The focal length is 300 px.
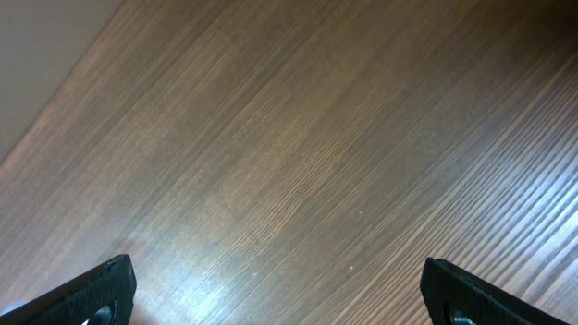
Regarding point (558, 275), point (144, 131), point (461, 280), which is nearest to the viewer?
point (461, 280)

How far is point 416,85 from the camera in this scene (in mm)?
363

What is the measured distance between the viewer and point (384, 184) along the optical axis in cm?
36.2

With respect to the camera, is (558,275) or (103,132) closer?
(558,275)

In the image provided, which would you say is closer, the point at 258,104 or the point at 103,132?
the point at 258,104

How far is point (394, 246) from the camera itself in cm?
35.5

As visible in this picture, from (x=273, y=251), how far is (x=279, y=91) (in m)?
0.20

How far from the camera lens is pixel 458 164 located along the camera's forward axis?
350 mm

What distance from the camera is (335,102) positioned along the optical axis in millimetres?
377

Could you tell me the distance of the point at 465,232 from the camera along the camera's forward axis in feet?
1.13

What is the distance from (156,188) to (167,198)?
21 mm

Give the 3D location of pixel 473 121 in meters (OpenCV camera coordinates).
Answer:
(0.217, -0.048, 0.351)

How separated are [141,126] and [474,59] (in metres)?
0.44

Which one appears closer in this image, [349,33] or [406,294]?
[406,294]

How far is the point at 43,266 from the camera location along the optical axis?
0.42 m

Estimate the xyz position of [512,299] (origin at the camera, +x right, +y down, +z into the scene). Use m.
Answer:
(0.050, 0.030, 0.067)

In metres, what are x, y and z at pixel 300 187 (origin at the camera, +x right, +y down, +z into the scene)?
(0.014, 0.032, 0.376)

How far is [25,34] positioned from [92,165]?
17.6 cm

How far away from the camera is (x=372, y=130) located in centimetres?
36.8

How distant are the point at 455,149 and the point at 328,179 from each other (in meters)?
0.15

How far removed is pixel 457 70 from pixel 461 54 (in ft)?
0.07

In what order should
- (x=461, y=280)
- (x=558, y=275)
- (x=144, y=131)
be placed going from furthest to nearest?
(x=144, y=131) > (x=558, y=275) > (x=461, y=280)

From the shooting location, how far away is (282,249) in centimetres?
37.5
